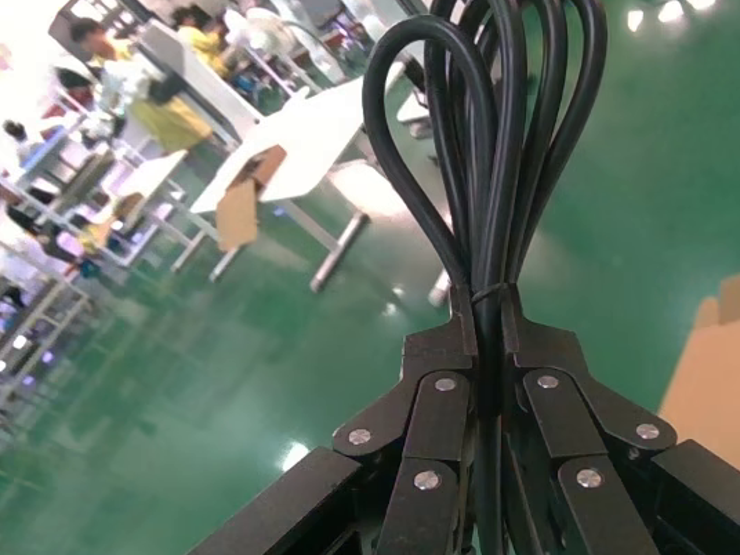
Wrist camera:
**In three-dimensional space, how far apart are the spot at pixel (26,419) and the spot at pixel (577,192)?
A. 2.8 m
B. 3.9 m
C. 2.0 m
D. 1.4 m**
B

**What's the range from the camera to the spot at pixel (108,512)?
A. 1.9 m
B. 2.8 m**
B

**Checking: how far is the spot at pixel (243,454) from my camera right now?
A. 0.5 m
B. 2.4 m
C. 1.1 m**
B

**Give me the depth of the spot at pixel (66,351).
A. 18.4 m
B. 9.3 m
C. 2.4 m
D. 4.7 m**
D

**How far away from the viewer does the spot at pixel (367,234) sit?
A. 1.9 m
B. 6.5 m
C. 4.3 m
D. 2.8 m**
D

